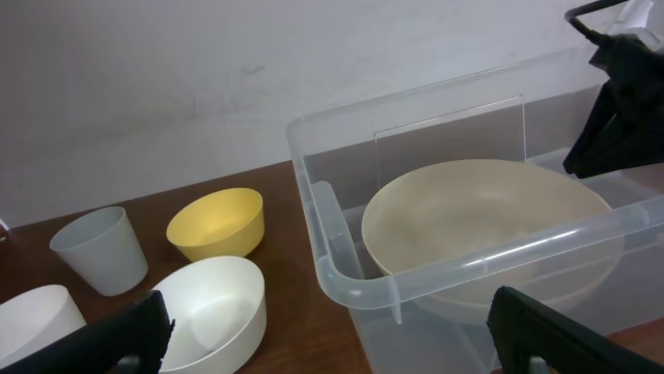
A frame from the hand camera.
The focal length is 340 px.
From where this photo was taken, how far away is the yellow bowl @ (x=218, y=226) (cm)? Spell it out.
Answer: Forty-five centimetres.
how far is the white bowl @ (x=213, y=291) in front of gripper along the direction its pointing
[cm] Spell it out.
Answer: Nineteen centimetres.
Is the white bowl @ (x=213, y=291) leftwards compared to the claw?
Answer: Yes.
how far left or right do the fingers have to go to be in line with the yellow bowl @ (x=218, y=226)
[cm] Spell it out.
Answer: Fifteen centimetres left.
